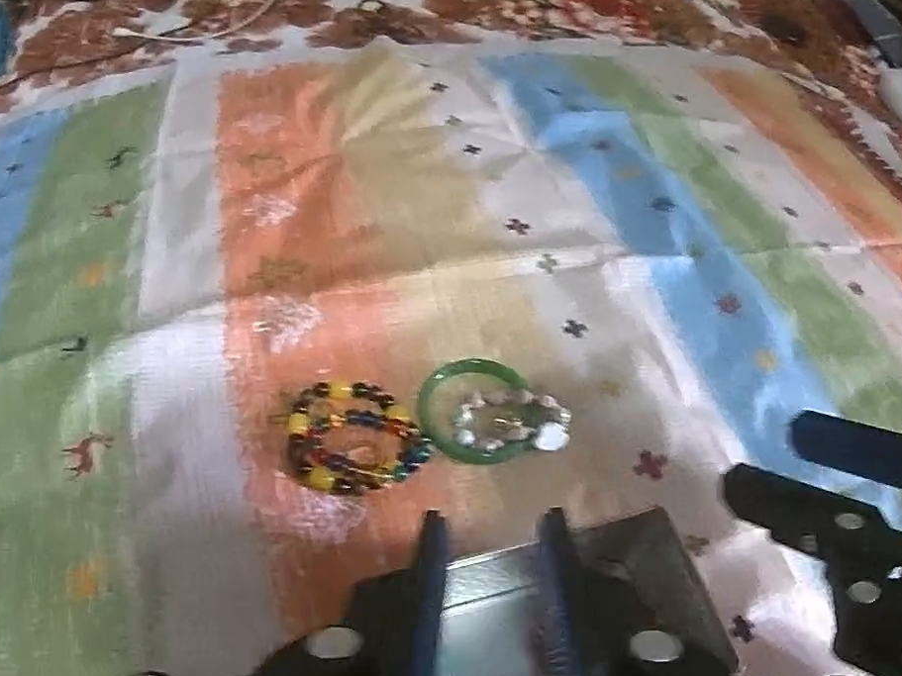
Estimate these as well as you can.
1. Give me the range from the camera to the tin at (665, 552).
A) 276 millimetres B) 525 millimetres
A
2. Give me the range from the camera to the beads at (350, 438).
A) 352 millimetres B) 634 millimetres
A
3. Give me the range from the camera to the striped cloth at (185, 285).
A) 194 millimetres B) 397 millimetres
B
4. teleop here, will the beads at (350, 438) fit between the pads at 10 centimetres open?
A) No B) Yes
B
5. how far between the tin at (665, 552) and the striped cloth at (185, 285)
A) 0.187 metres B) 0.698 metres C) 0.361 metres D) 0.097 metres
C
